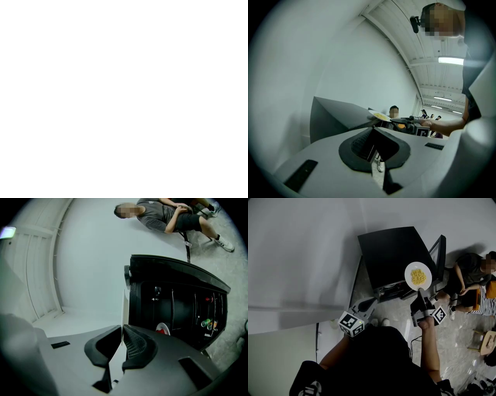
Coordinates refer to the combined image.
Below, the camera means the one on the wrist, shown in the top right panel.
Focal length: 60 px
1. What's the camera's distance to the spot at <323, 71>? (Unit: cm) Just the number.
53.9
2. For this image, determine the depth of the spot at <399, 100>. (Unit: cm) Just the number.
175.7
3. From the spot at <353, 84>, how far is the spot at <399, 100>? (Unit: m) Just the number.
1.486
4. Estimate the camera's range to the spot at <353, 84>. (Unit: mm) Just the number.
822
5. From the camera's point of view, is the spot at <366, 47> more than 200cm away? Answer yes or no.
no
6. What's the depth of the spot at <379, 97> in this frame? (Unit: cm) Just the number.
118.9
